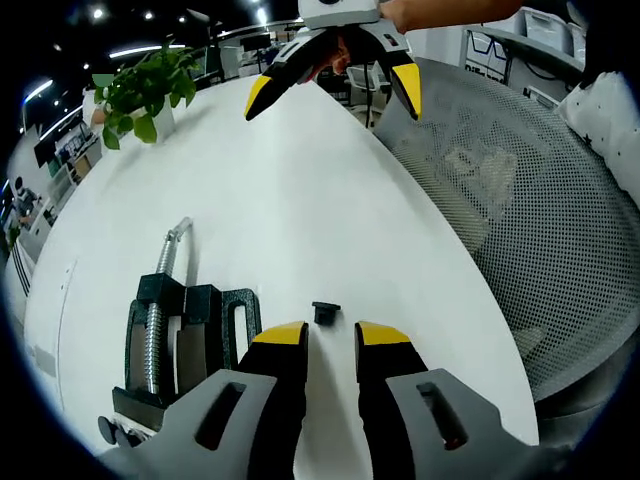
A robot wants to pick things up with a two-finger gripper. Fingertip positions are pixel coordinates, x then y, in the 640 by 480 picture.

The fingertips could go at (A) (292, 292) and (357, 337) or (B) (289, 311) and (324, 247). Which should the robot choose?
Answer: A

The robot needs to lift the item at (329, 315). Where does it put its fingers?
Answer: [[321, 340], [329, 293]]

